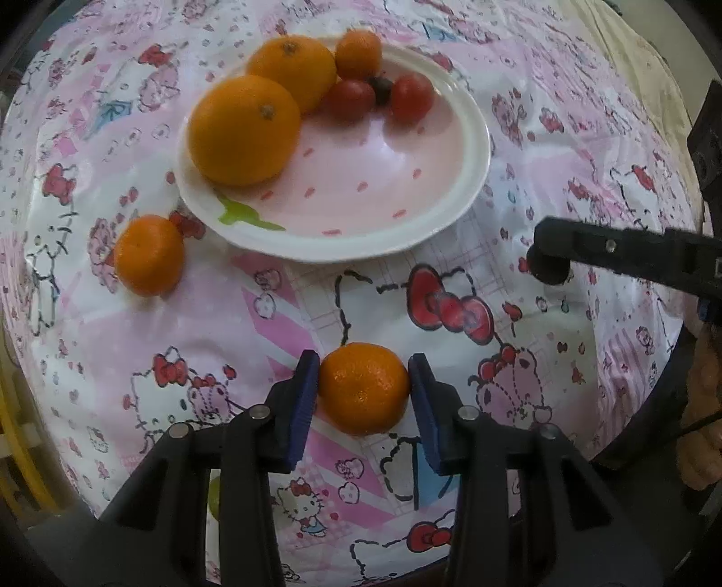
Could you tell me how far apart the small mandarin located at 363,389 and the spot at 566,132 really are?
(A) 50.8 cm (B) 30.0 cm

B

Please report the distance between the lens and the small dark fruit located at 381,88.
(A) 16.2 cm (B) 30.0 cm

A

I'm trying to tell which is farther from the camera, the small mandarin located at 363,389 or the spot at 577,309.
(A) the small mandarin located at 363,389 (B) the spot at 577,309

B

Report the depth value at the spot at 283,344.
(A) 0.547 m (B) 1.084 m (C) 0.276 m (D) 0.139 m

D

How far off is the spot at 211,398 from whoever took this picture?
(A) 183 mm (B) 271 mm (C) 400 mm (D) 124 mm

D

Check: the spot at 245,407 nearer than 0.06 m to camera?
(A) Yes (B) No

B

